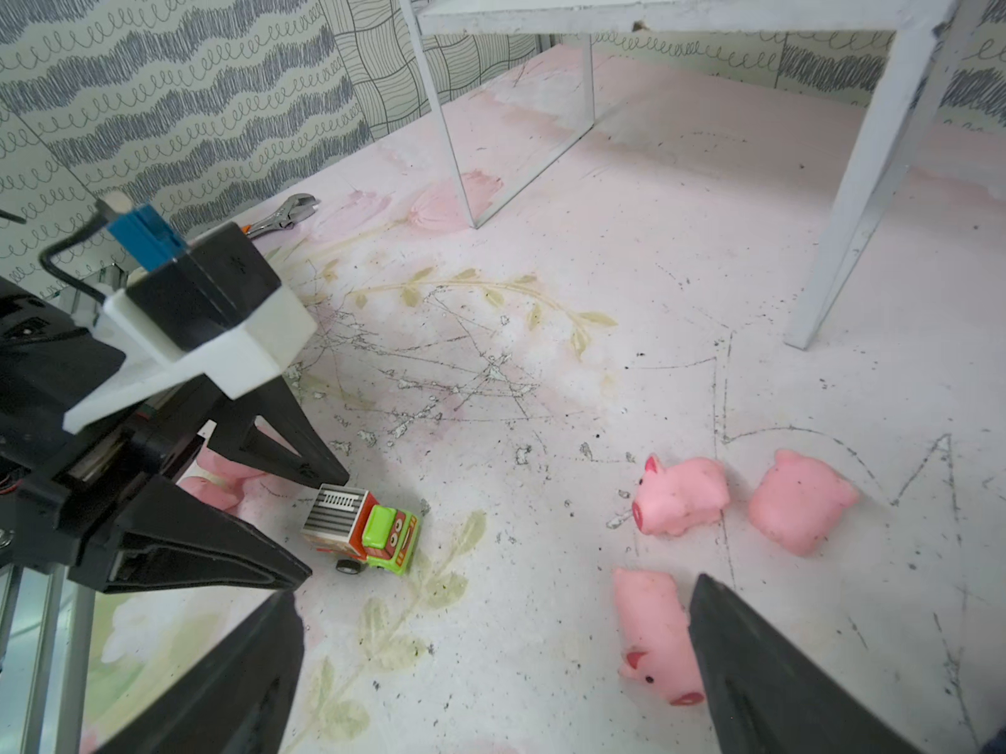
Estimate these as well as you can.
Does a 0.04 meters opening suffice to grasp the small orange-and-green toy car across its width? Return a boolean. false
